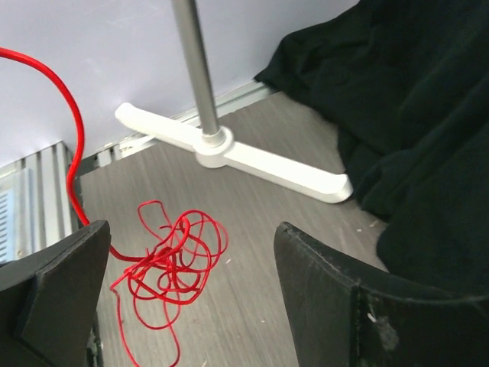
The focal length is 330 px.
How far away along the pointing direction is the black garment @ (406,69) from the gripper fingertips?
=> 265 mm
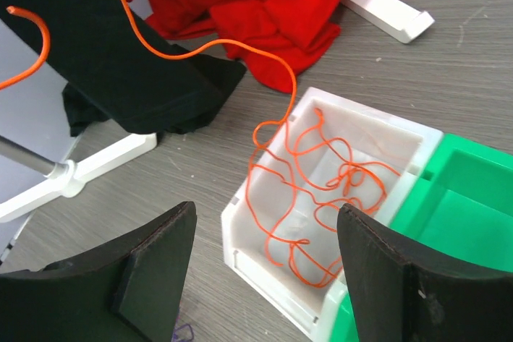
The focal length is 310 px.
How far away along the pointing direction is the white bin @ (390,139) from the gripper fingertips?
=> 100 mm
